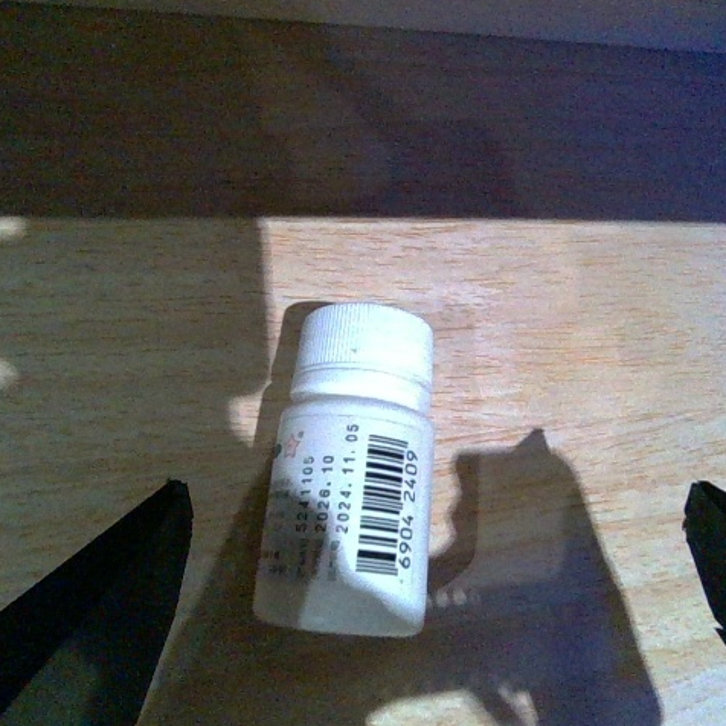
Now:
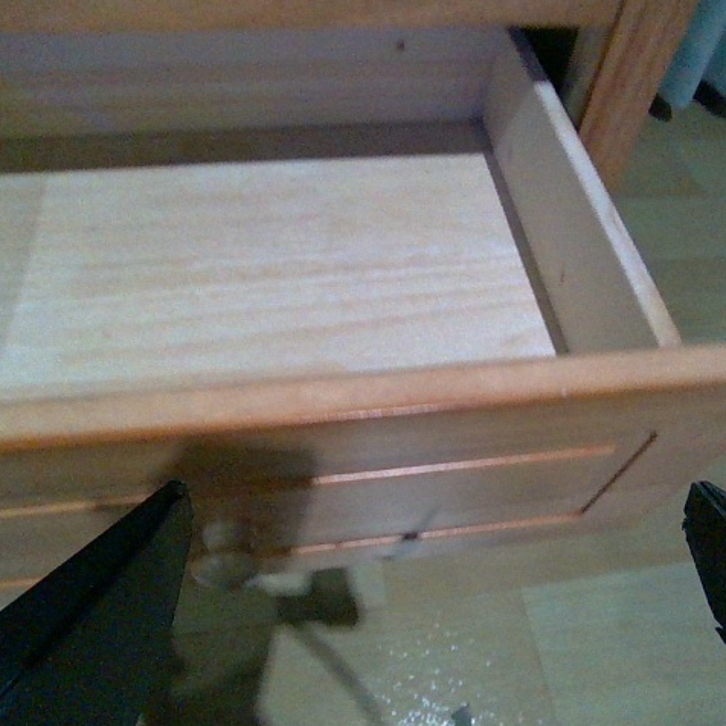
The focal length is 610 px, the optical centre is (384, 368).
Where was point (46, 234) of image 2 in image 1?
out of view
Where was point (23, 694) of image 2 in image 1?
on the gripper
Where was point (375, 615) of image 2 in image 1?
out of view
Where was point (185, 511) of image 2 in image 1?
on the gripper
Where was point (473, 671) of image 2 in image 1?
out of view
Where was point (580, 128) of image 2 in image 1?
out of view
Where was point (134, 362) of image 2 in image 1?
out of view
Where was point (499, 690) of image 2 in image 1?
out of view
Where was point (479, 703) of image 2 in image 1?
out of view
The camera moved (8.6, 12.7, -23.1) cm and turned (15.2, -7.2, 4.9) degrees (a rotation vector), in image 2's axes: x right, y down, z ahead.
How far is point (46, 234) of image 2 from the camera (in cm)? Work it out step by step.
Match in image 1: out of view, so can't triangulate
Estimated depth ≈ 33.6 cm
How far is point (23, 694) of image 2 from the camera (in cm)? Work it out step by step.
Match in image 1: it moves with the camera, so can't triangulate
Estimated depth ≈ 6.1 cm
